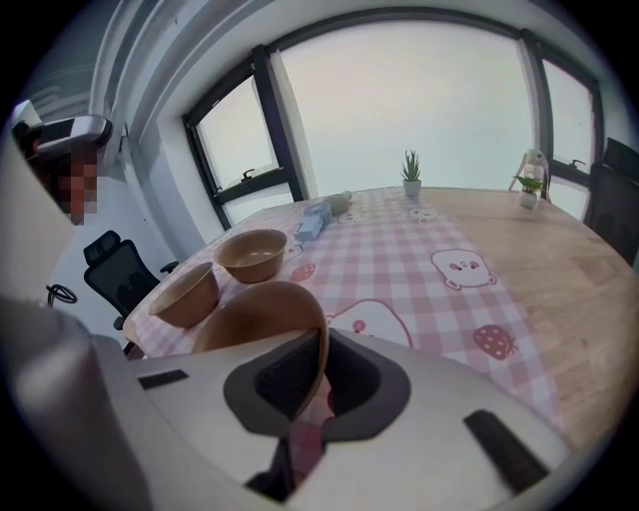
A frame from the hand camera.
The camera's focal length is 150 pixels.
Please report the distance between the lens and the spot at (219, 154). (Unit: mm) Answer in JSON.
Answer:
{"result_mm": 1002}
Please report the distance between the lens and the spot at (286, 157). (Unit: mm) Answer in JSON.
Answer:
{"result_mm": 815}
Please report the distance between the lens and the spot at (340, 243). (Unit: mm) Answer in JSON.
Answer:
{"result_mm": 273}
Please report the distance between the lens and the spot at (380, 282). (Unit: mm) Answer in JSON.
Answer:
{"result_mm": 172}
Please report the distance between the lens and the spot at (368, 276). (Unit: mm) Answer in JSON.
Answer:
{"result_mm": 185}
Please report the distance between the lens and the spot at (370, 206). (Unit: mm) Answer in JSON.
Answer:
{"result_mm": 409}
